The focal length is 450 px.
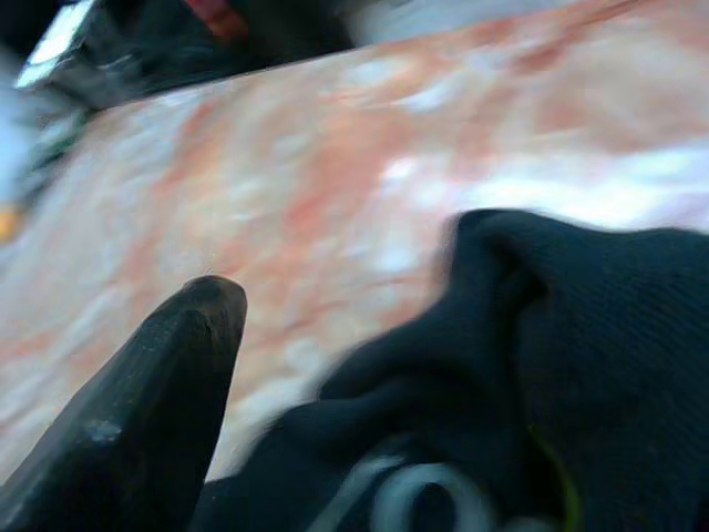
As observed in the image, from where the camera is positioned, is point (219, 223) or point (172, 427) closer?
point (172, 427)

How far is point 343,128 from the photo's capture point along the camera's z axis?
1.121 ft

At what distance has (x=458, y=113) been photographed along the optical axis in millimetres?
279

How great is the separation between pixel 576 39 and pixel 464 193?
108mm

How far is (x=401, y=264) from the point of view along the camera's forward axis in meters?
0.256

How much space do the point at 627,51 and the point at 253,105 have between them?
33.0 centimetres

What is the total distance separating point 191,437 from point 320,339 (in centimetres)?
19.7

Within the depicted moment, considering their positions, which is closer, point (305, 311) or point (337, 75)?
point (305, 311)

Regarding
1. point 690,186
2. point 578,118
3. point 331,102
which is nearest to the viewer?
point 690,186

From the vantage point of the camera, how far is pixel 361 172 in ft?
1.010

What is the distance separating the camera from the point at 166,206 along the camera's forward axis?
18.51 inches

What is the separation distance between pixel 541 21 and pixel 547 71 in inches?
1.67

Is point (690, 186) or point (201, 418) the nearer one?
point (201, 418)

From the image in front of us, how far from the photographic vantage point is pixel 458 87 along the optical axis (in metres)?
0.289

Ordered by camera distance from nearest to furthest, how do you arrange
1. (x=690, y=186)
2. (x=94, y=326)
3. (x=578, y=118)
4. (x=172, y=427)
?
(x=172, y=427)
(x=690, y=186)
(x=578, y=118)
(x=94, y=326)

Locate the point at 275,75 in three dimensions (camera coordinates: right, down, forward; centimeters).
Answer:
(-8.3, -18.5, 44.8)

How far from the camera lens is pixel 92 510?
2.10 inches

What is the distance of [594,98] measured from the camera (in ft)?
0.760

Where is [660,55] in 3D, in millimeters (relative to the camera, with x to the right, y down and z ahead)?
(147, -101, 221)

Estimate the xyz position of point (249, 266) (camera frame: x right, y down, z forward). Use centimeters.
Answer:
(-8.1, 0.3, 33.8)

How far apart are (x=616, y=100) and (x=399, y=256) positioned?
13.5cm

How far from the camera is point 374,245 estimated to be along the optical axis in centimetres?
27.4

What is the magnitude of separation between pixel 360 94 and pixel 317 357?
20.3cm
